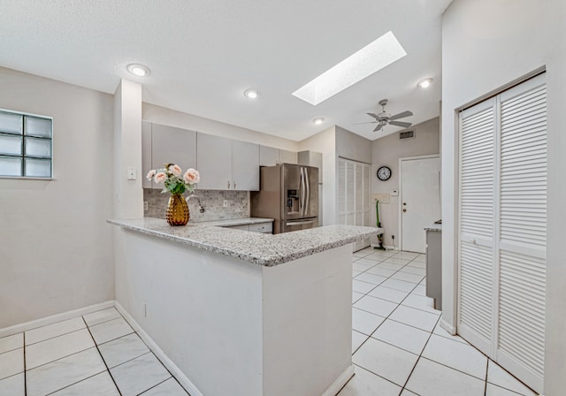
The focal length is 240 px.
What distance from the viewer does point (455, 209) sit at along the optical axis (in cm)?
215

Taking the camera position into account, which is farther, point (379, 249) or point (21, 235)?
point (379, 249)

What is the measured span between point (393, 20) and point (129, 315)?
3.77 meters

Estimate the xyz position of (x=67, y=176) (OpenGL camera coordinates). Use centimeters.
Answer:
(-222, 22, -250)

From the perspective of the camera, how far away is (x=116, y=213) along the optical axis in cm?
267

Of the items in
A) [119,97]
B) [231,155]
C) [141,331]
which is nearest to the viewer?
[141,331]

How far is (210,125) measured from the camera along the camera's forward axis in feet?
12.0

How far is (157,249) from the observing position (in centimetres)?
181

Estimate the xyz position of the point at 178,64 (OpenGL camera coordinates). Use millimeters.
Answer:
(-1024, 1300, -2373)

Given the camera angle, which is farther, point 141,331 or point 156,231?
point 141,331

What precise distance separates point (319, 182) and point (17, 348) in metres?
4.25

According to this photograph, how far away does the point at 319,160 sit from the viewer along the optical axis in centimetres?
471

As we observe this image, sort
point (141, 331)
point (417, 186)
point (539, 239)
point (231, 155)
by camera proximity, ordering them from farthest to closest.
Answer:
point (417, 186) → point (231, 155) → point (141, 331) → point (539, 239)

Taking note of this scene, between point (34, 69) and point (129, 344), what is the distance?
2610 millimetres

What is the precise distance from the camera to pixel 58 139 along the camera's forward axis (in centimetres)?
245

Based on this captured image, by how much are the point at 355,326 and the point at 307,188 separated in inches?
90.2

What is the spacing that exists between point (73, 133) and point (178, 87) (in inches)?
46.2

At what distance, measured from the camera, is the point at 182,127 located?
3.36 meters

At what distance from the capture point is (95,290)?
8.79 feet

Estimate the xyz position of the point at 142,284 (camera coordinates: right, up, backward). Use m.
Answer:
(-1.19, -0.73, -2.07)

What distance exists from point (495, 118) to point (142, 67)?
3.06 m

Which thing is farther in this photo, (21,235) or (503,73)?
(21,235)

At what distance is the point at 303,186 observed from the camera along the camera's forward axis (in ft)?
13.3
